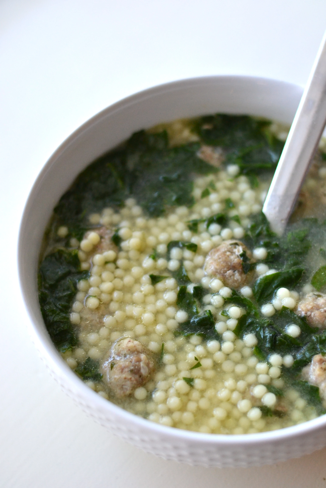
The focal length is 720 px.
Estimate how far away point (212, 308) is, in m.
0.279
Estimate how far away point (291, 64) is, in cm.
35.6
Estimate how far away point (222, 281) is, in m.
0.284
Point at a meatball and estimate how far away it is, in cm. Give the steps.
Pixel: (127, 367)
Edges: (117, 396), (136, 340)
Size in pixels = sqrt((136 - 117)**2 + (396 - 340)**2) = 59 px
Real size ~ 2.1 cm
Depth = focal length * real size / size in pixels = 720 * 2.1 / 59 = 25.6 cm
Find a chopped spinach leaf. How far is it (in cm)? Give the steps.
Pixel: (59, 294)
Edges: (59, 349), (60, 249)
Size in pixels = sqrt((60 - 59)**2 + (349 - 249)**2) = 100 px
Real size ~ 3.9 cm
Depth = focal length * real size / size in pixels = 720 * 3.9 / 100 = 28.1 cm
